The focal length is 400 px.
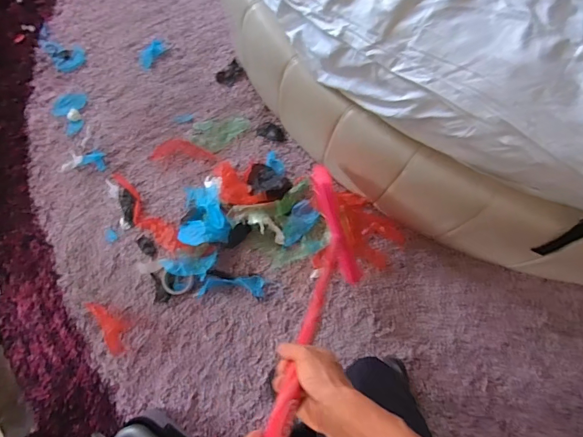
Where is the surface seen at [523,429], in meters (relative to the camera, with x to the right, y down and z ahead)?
(0.595, 0.549, 1.141)

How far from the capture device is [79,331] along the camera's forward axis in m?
1.13

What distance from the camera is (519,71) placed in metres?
0.74

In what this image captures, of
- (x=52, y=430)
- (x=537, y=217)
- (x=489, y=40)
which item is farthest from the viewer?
(x=52, y=430)

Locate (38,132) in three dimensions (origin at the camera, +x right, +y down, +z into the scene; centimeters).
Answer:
(-82.5, -28.1, 121.9)

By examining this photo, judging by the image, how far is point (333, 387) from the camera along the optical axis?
415mm

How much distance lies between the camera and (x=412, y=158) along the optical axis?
92.3 cm

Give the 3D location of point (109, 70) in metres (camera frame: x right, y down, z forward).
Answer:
(-0.619, -0.501, 1.292)

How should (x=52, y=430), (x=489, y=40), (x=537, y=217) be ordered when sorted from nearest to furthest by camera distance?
1. (x=489, y=40)
2. (x=537, y=217)
3. (x=52, y=430)

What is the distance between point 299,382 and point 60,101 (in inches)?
49.46

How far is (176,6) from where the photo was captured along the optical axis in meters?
1.35

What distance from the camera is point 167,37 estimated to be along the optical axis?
1321 millimetres

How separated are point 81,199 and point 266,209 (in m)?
0.59

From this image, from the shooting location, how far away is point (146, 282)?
3.846ft

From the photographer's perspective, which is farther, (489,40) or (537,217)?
(537,217)

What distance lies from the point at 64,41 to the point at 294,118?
869mm

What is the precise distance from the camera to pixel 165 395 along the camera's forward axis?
1.11 meters

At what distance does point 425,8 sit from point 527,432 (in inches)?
42.42

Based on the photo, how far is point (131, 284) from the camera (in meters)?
1.17

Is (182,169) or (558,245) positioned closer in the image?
(558,245)

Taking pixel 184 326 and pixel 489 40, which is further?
pixel 184 326

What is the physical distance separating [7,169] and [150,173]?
0.46 m

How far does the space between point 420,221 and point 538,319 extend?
16.93 inches
